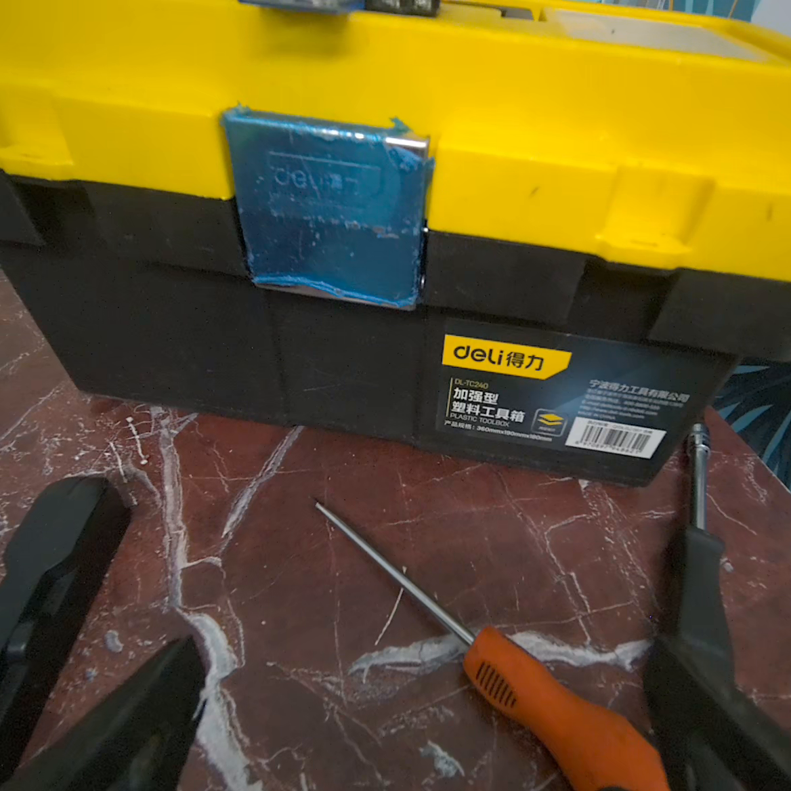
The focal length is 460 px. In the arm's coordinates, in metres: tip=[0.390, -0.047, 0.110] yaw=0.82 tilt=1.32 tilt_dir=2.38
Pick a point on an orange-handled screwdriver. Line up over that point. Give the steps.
Orange-handled screwdriver: pixel (554, 710)
Spot straight below the gripper: (404, 781)
Gap right in the picture ~ 0.051 m
Gap up in the picture ~ 0.016 m
Picture right, in the arm's axes = (cos(yaw), sin(yaw)) = (cos(0.82), sin(0.82)) = (0.682, 0.731)
Picture up, in the arm's axes = (-sin(yaw), cos(yaw)) = (-0.731, 0.682)
Move = gap right * picture right + gap up * picture up = 0.051 * (0.682, 0.731) + 0.016 * (-0.731, 0.682) = (0.023, 0.048) m
Target = tip + move = (0.390, -0.047) + (0.023, 0.048) = (0.413, 0.001) m
Distance to move = sqrt(0.023**2 + 0.048**2) = 0.053 m
Lined up already (within 0.02 m)? 0.053 >= 0.02, so no
